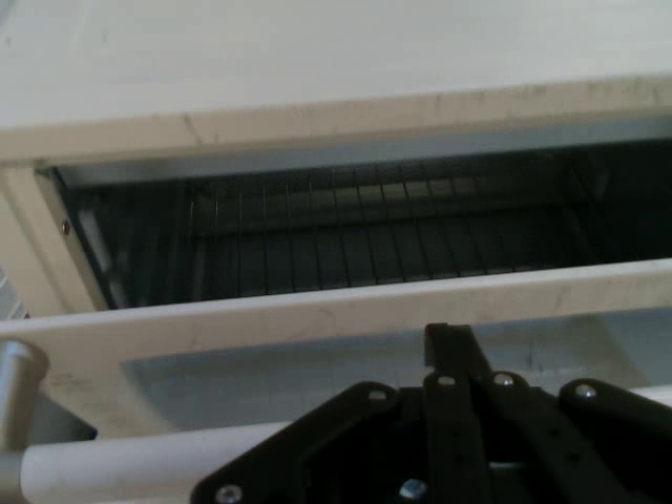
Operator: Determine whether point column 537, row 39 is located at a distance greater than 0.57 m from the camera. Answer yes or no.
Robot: no
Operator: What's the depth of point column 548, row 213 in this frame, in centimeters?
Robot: It's about 56.4 cm away.
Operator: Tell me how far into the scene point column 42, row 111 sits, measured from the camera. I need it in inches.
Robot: 9.8 in, roughly.
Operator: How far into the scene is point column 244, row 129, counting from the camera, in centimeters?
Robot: Looks like 25.3 cm.
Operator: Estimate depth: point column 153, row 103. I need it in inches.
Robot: Around 9.9 in.
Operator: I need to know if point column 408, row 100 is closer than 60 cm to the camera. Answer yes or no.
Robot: yes
